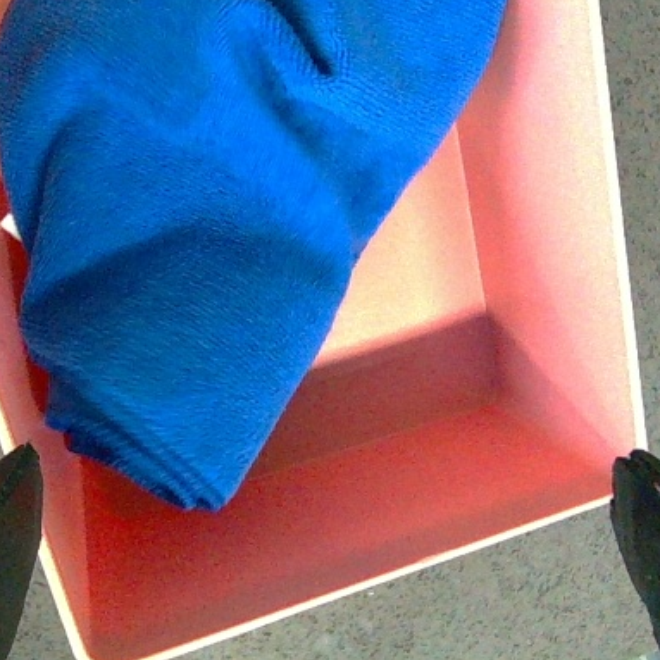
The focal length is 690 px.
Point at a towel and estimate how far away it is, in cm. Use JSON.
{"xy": [226, 186], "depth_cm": 24.5}
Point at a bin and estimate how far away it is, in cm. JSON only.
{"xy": [552, 412], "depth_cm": 32.1}
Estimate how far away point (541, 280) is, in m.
0.306
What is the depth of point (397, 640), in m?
0.395
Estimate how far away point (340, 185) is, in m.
0.259
